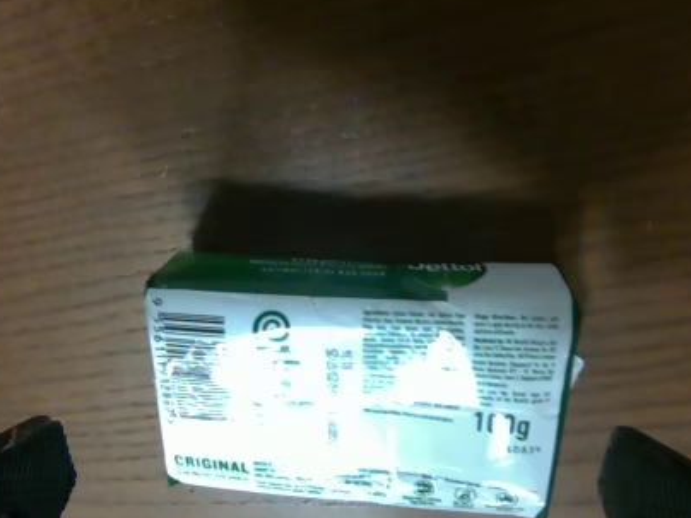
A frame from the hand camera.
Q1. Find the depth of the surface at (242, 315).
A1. 112 mm.

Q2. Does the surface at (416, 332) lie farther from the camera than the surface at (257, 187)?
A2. No.

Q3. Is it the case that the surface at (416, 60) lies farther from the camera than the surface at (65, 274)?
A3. No.

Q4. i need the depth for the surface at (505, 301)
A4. 108 mm.

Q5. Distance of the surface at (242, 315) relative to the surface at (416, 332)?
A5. 35 mm.

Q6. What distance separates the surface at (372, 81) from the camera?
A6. 120 mm.

